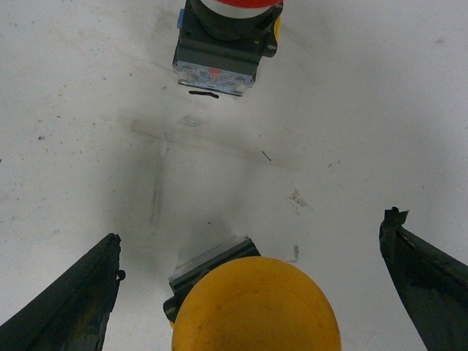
Input: I'd like to know the vertical offset, gripper frame, from my fingers' line to the red button located at x=231, y=22. Use m. No need to be exact.
Output: 0.06 up
Input: State the distance between the gripper fingertips and the yellow cap located at x=256, y=308. Use m. No need to be exact. Digits only.
Output: 0.03
Input: Quick check: fingertips to the red button located at x=231, y=22, along the approach axis, how far in m? No need to be exact. Digits only.
Output: 0.03
